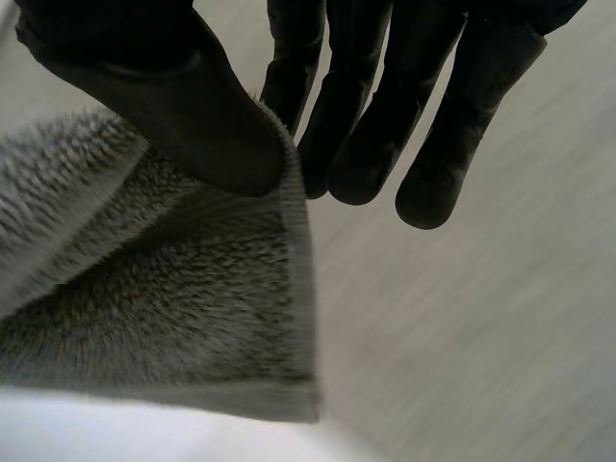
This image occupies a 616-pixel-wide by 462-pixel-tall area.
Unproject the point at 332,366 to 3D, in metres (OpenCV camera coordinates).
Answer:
(0.043, 0.214, 0.587)

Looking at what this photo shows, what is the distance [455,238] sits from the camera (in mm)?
556

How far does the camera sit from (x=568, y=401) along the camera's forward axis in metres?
0.517

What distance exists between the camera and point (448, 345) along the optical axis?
55.3 cm

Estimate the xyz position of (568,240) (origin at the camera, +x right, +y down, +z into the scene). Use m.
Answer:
(0.367, 0.017, 0.523)

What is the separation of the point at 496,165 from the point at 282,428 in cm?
48.8

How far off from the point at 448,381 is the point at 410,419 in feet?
0.262

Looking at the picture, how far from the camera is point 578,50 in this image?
0.525 m

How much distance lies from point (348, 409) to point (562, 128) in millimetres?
515

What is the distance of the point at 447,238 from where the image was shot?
1.831ft

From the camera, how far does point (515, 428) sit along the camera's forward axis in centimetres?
53.0

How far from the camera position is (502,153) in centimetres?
54.5

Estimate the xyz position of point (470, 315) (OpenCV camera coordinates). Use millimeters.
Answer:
(240, 127, 548)

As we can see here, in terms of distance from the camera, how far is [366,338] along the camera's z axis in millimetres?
578

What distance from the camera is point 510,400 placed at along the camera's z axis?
0.533m

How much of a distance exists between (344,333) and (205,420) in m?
0.231

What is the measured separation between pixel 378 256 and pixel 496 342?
205 millimetres

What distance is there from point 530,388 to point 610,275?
189 mm
